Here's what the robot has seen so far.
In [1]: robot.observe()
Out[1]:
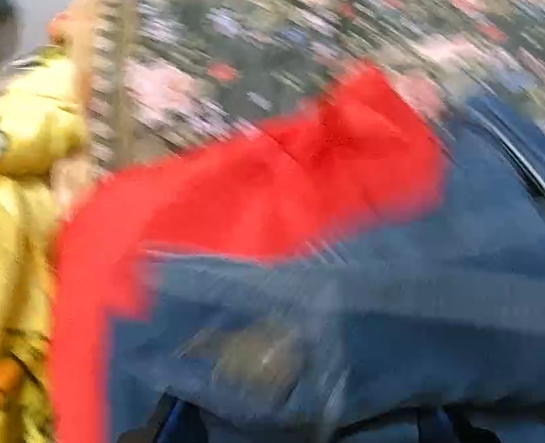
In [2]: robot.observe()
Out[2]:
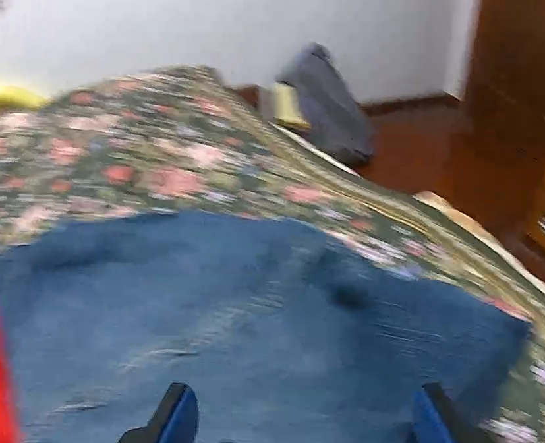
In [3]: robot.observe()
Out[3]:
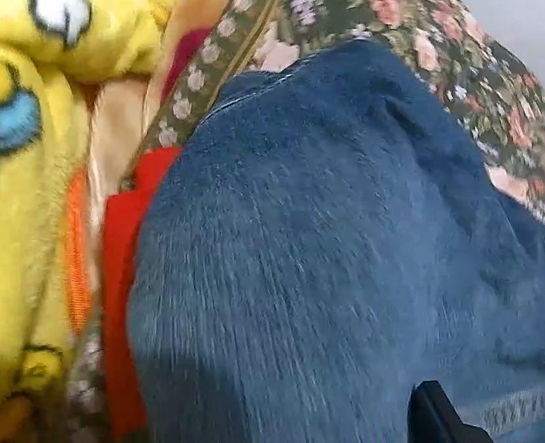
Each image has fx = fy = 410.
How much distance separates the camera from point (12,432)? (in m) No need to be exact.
0.10 m

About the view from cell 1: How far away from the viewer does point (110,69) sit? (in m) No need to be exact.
0.29 m

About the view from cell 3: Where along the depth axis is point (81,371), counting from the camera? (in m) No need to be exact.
0.15 m

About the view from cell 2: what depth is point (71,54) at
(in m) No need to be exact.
1.14 m

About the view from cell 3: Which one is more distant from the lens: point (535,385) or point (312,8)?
Point (312,8)

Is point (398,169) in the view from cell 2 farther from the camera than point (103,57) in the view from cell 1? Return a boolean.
True

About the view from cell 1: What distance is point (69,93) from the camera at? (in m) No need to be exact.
0.30 m

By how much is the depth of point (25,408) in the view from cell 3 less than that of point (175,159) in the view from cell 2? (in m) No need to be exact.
0.41 m

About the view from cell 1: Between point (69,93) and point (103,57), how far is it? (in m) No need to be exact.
0.04 m

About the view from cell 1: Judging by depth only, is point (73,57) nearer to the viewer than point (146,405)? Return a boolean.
False

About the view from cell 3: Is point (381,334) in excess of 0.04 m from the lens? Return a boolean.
True

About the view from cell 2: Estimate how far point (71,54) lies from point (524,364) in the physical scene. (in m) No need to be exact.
1.41 m

